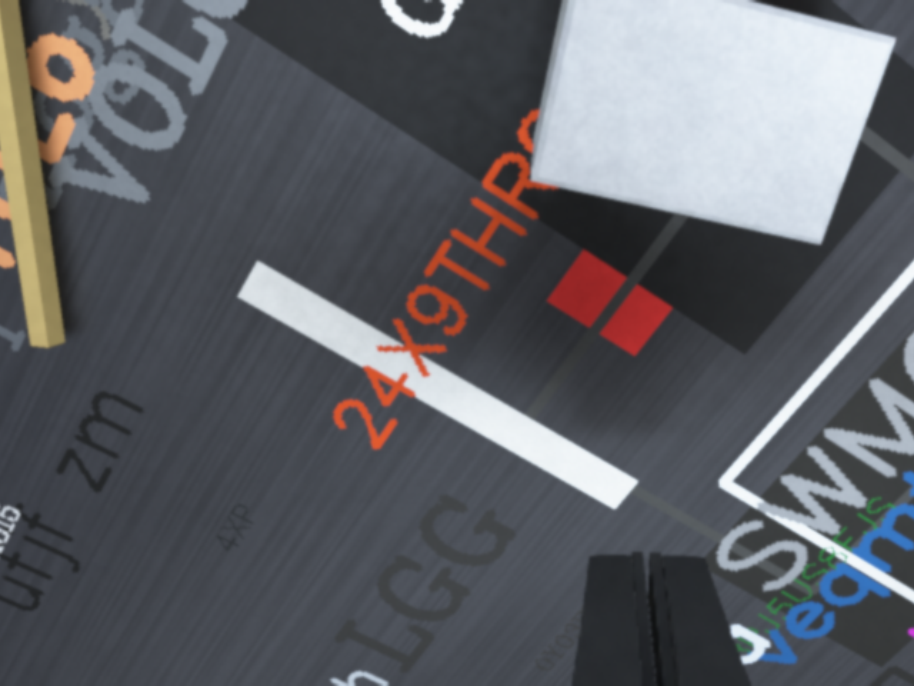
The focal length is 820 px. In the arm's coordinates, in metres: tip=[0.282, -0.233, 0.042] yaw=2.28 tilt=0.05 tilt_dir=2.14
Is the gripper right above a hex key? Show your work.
Hex key: at (22, 167)
Going straight down, the gripper lands at: (624, 445)
Gap right in the image ≈ -0.092 m
Gap up in the image ≈ 0.053 m
Image right, in the arm's axes = (cos(yaw), sin(yaw)) = (cos(2.28), sin(2.28)) = (-0.651, 0.759)
Image up, in the arm's axes = (-sin(yaw), cos(yaw)) = (-0.759, -0.651)
Move = gap right × image right + gap up × image up = -0.092 × (-0.651, 0.759) + 0.053 × (-0.759, -0.651) = (0.020, -0.104) m
New position = tip + move = (0.282, -0.233) + (0.020, -0.104) = (0.302, -0.337) m
Distance to move = √(0.020² + (-0.104)²) = 0.106 m
Lined up (within 0.02 m)? 0.106 ≥ 0.02, so no
